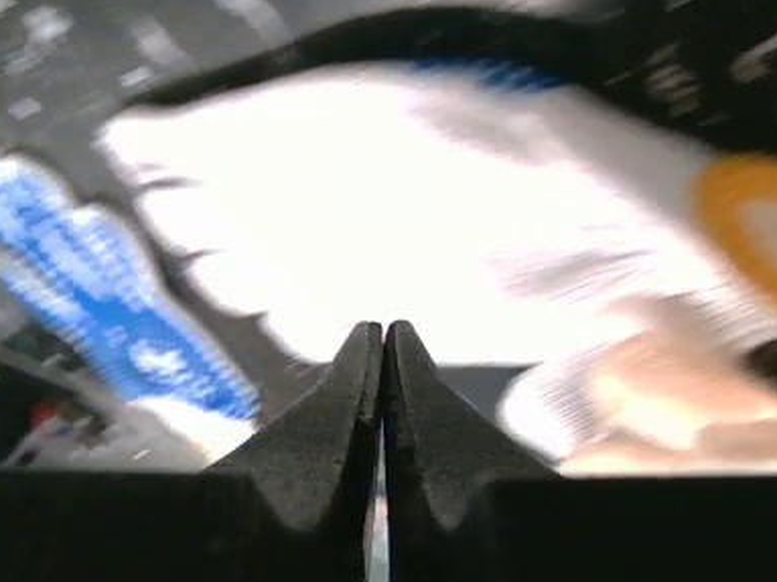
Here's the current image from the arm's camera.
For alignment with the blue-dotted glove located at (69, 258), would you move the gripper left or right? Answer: left
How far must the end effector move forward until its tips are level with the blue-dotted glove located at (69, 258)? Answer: approximately 0.128 metres
